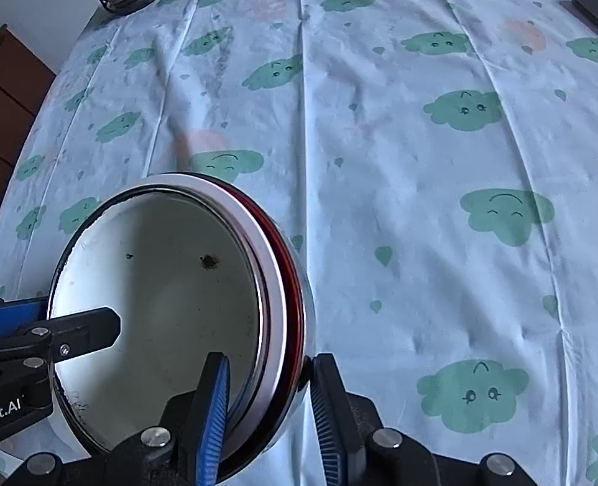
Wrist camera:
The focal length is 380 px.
At what distance from the camera does pixel x=473, y=476 appear (centimetres)?
6.6 cm.

Which is closer to where the photo was taken from, pixel x=154, y=291 or pixel x=489, y=359?
Pixel x=154, y=291.

I'd like to know which is nearer the camera: pixel x=16, y=173 or pixel x=102, y=346.
Pixel x=102, y=346.

So how far away from us is pixel x=487, y=154 in this picture (centimetres)?
25.6 cm.

